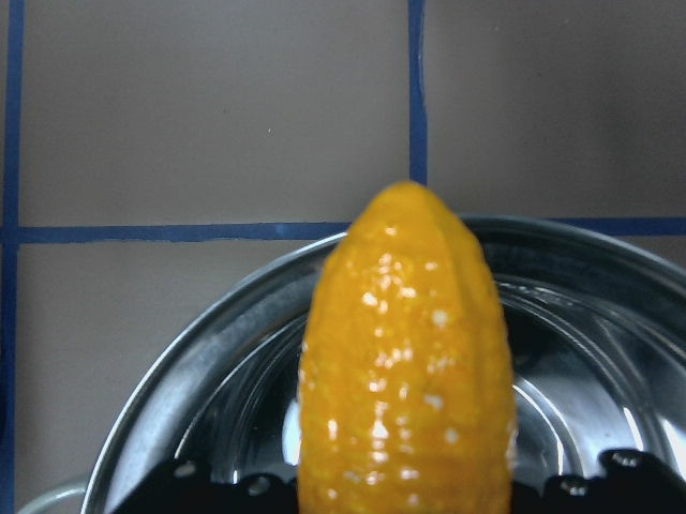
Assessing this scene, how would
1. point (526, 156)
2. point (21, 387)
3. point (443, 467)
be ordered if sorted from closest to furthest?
point (443, 467) < point (526, 156) < point (21, 387)

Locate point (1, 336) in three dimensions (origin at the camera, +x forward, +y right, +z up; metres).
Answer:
(0.297, -0.210, -0.050)

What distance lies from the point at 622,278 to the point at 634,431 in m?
0.078

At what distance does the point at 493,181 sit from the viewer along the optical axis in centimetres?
27.5

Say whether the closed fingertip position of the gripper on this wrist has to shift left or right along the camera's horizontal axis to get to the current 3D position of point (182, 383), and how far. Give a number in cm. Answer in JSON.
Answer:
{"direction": "left", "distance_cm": 6.6}

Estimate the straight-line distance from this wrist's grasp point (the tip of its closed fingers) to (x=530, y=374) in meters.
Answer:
0.092

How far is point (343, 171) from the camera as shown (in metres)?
0.282

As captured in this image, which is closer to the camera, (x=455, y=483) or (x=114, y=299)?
(x=455, y=483)

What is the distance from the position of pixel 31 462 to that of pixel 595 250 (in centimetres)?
32.7

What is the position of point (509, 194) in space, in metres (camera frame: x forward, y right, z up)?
(0.275, 0.089, 0.033)

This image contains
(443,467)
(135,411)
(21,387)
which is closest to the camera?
(443,467)

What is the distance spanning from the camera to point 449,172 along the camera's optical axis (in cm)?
27.7

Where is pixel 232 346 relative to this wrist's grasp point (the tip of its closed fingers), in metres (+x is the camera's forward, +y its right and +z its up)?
(0.011, -0.051, 0.028)

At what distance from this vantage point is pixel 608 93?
0.889ft

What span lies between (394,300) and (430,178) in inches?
6.34

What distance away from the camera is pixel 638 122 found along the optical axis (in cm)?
26.9

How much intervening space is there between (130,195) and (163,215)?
2.4 cm

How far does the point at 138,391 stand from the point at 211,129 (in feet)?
0.576

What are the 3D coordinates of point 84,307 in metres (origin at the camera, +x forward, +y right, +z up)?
(0.294, -0.158, -0.032)

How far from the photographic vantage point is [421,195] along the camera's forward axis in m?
0.143

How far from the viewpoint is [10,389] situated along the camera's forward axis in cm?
29.6

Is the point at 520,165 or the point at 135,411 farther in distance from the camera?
the point at 520,165

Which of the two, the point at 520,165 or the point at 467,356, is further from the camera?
the point at 520,165

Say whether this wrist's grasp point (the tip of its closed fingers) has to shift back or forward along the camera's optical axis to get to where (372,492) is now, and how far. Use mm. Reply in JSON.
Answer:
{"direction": "back", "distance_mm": 40}

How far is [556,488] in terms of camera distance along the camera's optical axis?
4.56 inches

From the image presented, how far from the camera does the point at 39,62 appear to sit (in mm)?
300
